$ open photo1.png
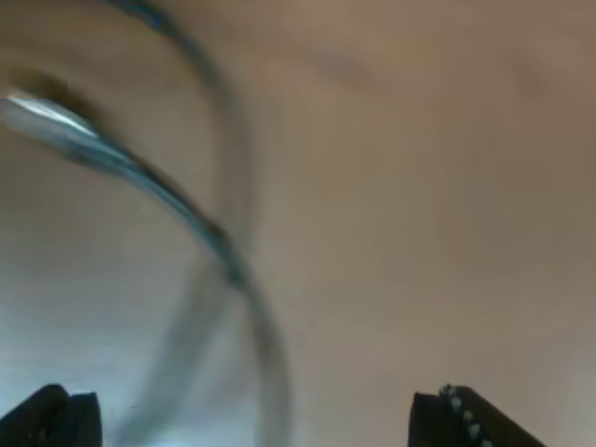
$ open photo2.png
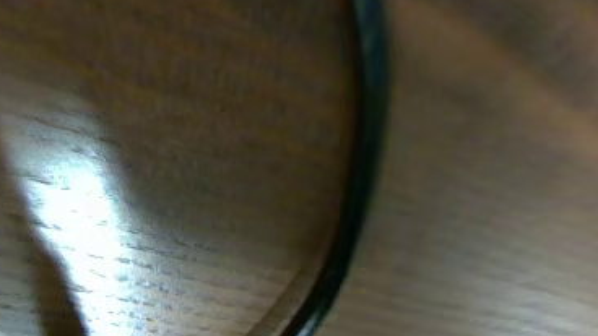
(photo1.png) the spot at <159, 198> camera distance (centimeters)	21
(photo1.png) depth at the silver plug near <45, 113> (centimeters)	19
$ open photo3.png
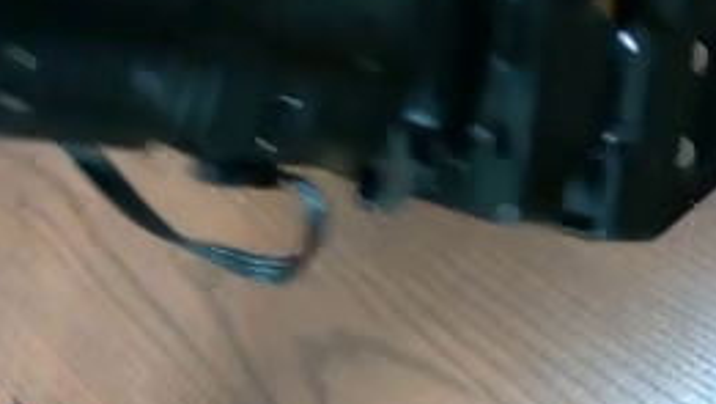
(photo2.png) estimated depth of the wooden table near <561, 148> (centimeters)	9
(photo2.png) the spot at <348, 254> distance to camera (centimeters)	10
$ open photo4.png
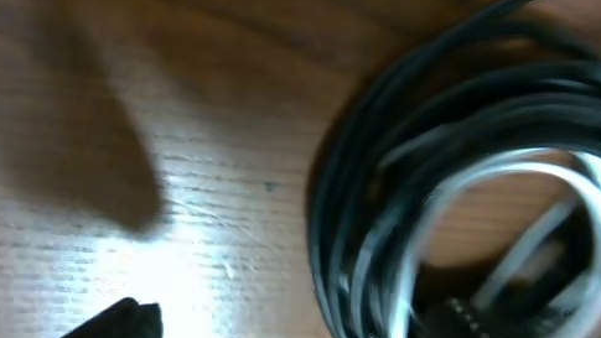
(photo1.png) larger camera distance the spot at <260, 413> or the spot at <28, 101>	spot at <260, 413>
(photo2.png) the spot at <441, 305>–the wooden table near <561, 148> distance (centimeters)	4
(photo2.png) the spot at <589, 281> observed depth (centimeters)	12
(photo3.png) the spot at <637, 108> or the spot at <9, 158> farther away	spot at <9, 158>
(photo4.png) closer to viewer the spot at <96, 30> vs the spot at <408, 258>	spot at <96, 30>
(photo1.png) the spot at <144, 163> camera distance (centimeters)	21
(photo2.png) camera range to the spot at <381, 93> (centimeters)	8
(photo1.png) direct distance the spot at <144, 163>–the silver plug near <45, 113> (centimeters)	3
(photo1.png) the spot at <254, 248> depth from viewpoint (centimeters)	22
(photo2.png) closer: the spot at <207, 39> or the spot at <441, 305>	spot at <207, 39>
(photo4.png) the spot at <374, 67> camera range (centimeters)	11
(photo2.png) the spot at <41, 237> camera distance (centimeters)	8
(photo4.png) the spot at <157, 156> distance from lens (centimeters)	10
